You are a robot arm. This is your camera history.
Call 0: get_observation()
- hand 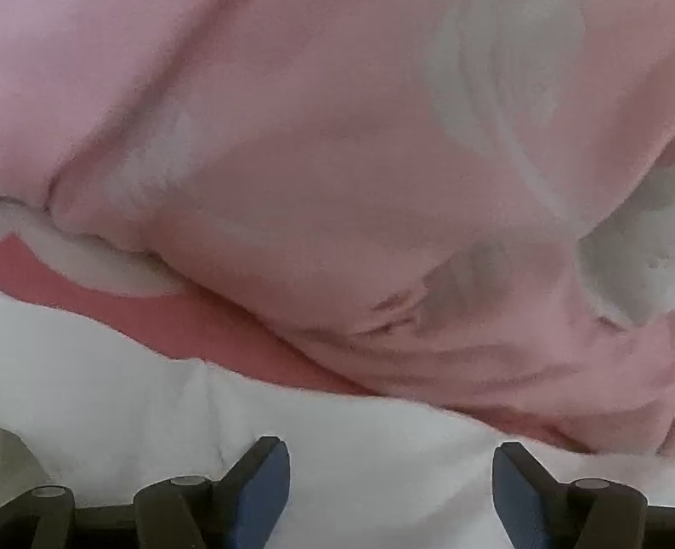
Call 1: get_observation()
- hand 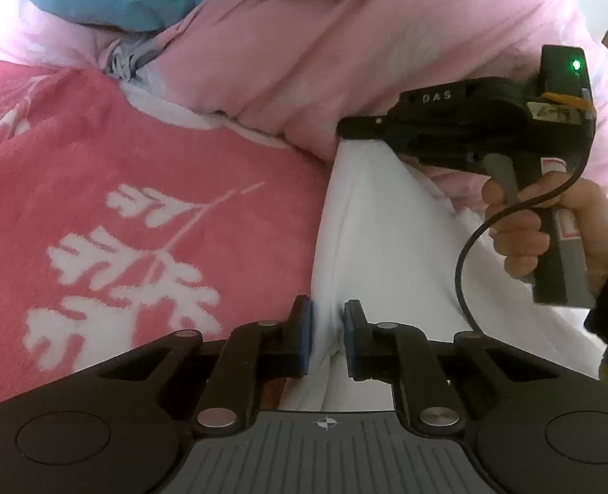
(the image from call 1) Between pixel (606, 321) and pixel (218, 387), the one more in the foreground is pixel (218, 387).
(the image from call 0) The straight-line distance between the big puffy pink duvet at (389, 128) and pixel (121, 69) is 7.6 cm.
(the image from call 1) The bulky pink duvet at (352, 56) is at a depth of 23.6 cm.
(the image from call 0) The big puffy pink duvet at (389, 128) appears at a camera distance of 16.1 cm.
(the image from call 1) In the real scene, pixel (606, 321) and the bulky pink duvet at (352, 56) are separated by 25.1 cm, point to point.
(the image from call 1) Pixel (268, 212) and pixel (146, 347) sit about 13.8 cm from each other.
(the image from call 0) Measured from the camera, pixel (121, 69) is 16.4 cm away.
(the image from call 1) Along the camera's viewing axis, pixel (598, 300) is 18.5 cm out.
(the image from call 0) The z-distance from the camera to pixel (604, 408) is 20.2 cm.
